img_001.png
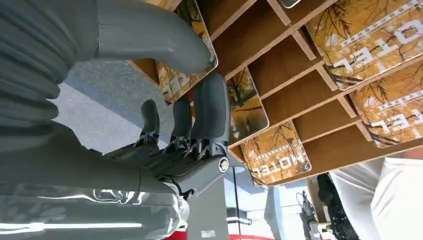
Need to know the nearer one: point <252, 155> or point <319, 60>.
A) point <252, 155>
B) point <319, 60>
B
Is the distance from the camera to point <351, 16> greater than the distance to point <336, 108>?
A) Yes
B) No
B
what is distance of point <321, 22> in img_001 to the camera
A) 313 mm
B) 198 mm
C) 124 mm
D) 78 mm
C
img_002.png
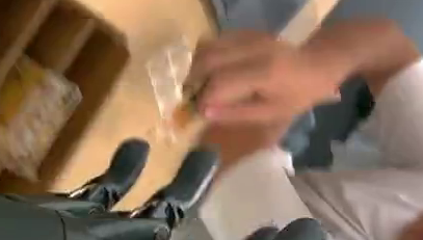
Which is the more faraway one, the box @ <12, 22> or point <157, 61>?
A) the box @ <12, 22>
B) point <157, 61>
B
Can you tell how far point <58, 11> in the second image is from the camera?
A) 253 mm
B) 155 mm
A
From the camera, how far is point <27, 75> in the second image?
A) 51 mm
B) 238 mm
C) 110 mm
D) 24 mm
B
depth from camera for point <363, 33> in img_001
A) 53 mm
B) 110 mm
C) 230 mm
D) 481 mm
B
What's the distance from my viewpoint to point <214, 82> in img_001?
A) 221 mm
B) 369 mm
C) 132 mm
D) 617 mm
C
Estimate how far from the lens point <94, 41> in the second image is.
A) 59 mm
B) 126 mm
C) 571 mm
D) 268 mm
D
